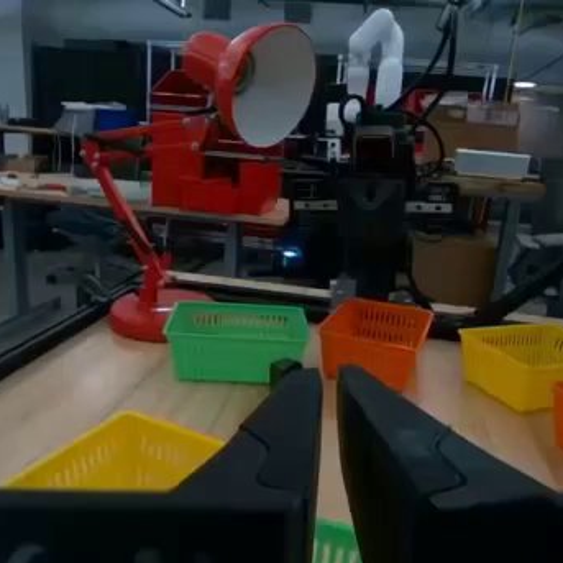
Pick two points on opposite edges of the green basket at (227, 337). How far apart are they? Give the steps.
Physical size ≈ 14.1 cm
Opposite edges: (167, 340), (303, 345)
Size in the image = sqrt((303 - 167)^2 + (345 - 340)^2) = 136 px
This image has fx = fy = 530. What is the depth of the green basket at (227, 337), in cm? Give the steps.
Distance from the camera = focal length * physical size / size in the image = 530 * 14.1 / 136 = 54.9 cm
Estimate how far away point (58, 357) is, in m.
0.595
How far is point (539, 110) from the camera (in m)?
3.797
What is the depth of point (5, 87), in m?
4.179
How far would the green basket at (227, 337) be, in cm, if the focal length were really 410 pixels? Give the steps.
Distance from the camera = focal length * physical size / size in the image = 410 * 14.1 / 136 = 42.5 cm
